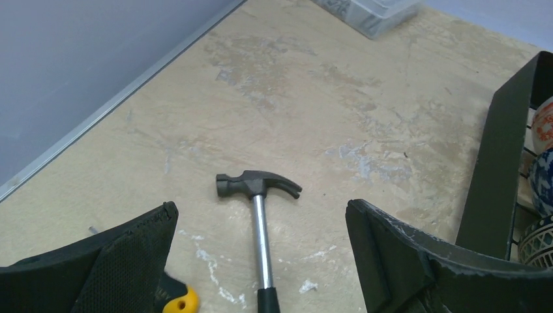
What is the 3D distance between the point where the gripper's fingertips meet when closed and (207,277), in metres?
0.07

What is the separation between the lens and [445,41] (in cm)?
38.7

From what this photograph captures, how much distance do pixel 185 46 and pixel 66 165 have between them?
0.18 metres

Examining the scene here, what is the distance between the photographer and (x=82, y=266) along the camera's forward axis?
7.6 cm

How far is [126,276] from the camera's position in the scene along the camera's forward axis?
98mm

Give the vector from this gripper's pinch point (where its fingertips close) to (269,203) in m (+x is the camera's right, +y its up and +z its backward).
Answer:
(-0.001, -0.010, -0.071)

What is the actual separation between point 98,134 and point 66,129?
0.05 m

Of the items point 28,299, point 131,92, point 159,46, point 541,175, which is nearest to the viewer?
point 28,299

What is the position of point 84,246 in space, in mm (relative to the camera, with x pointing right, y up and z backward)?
(-62, -28, -88)

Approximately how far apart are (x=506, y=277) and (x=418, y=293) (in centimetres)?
3.6

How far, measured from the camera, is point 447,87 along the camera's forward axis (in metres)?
0.33

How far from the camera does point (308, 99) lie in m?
0.29

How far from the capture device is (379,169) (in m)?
0.25

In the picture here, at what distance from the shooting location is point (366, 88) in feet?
1.02

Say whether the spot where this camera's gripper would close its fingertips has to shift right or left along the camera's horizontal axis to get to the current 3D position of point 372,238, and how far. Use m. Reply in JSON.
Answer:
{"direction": "right", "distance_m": 0.048}

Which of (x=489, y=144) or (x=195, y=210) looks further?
(x=489, y=144)

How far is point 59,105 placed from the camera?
0.24 metres

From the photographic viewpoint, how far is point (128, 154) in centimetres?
22.6

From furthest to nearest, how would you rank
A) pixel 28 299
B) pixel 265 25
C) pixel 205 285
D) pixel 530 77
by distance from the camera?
1. pixel 265 25
2. pixel 530 77
3. pixel 205 285
4. pixel 28 299

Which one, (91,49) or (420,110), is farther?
(420,110)

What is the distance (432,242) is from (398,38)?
0.36m

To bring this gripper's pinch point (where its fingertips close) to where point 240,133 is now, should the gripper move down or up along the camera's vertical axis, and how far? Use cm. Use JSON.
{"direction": "up", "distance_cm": 4.8}

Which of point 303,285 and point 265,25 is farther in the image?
point 265,25

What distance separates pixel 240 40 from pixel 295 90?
97 mm

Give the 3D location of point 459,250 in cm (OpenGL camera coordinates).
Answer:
(5.3, -2.7, -8.3)

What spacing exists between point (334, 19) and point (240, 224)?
312 millimetres

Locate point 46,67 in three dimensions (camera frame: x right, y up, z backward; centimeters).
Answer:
(-18.9, 7.4, -22.4)
